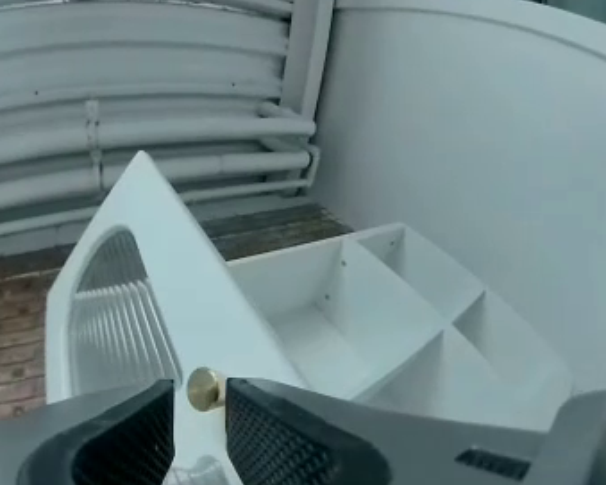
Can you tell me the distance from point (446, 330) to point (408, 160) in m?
0.845

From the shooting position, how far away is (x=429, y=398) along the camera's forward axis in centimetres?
58.5

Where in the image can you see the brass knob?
[202,387]

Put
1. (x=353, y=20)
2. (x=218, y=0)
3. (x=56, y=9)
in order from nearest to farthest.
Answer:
(x=56, y=9)
(x=218, y=0)
(x=353, y=20)

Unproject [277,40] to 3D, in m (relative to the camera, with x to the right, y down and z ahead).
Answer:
(-0.060, -1.092, 1.302)

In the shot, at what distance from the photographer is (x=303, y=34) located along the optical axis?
4.081 feet

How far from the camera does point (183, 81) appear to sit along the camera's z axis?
3.594 feet

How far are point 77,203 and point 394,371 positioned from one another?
3.637 feet

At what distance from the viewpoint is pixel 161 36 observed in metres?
0.920

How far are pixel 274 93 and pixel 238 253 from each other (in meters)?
0.988

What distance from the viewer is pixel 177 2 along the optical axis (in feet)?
2.899

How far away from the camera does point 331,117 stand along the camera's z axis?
1.445 metres

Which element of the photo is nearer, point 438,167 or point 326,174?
point 438,167

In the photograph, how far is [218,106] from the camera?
51.33 inches

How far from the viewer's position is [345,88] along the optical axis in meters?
1.336

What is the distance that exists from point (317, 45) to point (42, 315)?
64.91 inches

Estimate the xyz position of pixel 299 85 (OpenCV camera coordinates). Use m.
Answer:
(0.024, -0.830, 1.367)

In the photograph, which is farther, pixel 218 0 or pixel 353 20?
pixel 353 20
